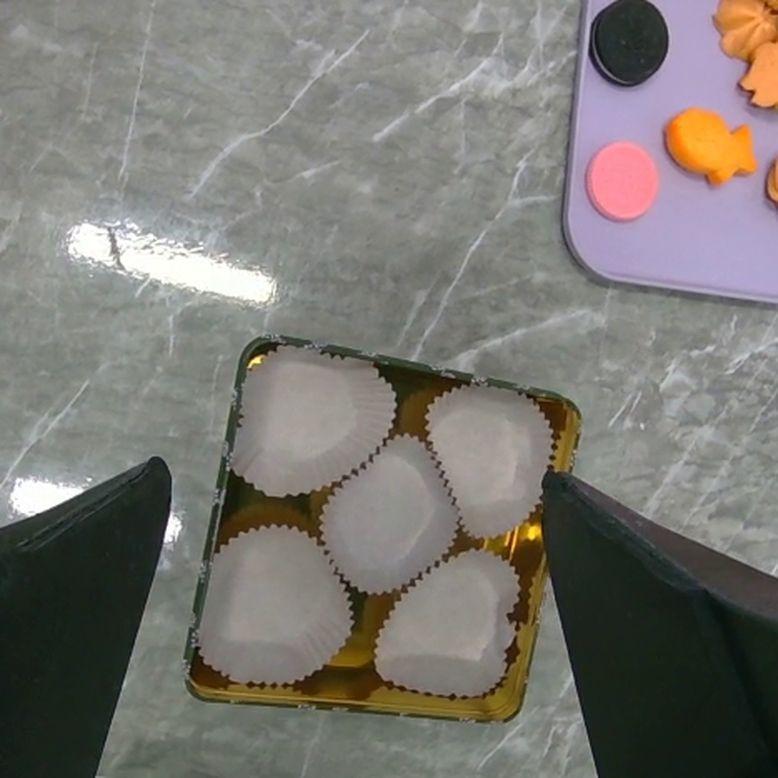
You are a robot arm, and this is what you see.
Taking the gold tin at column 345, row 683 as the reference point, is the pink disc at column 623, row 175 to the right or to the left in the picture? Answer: right
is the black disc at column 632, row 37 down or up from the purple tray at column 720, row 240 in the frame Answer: up
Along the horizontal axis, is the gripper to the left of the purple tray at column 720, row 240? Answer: yes
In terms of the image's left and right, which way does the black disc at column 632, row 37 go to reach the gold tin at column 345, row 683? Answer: left
